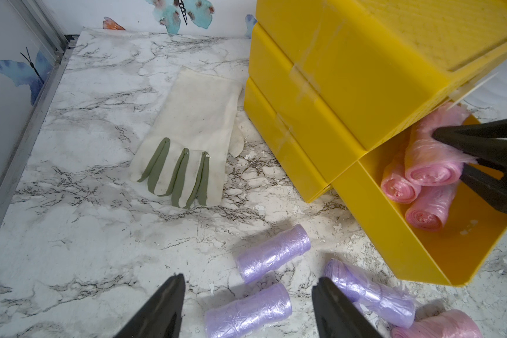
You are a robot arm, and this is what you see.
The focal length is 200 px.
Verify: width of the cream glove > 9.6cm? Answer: Yes.
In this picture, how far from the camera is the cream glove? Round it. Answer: About 34cm.
